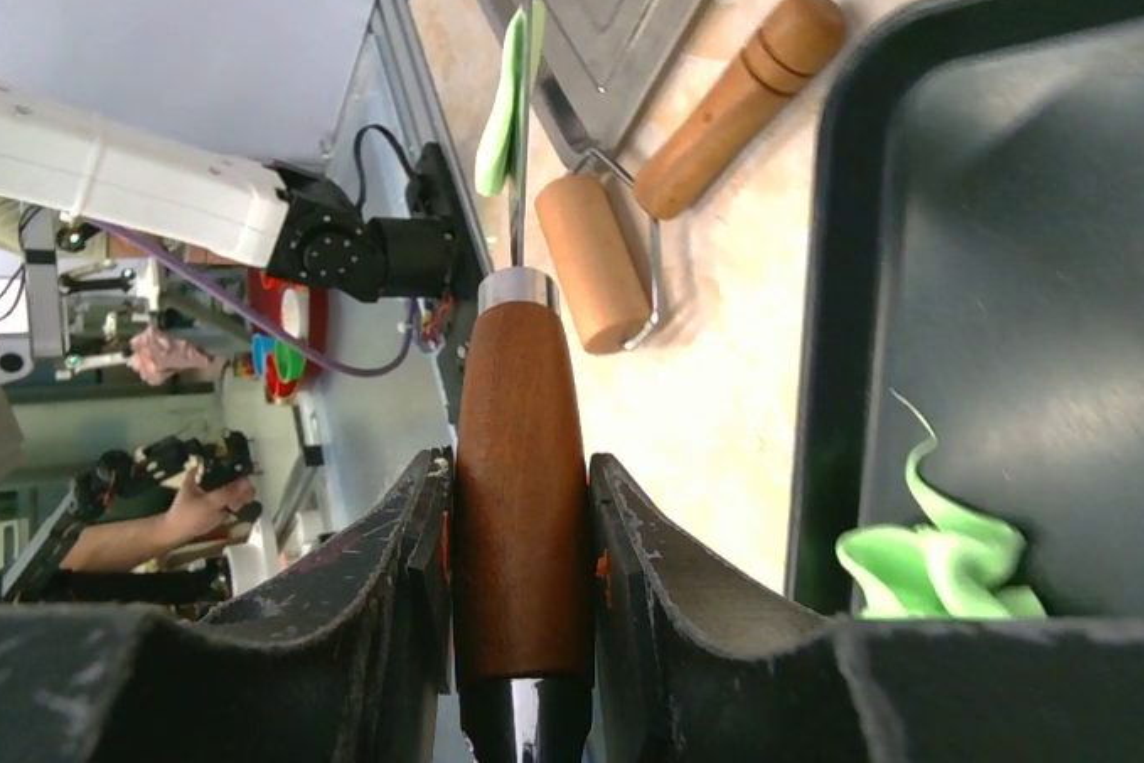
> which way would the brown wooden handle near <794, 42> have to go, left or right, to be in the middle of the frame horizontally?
Left
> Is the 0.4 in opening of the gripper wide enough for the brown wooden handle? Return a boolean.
False
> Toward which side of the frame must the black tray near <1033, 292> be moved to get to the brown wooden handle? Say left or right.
Left
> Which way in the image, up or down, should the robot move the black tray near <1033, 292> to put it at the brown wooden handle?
Up
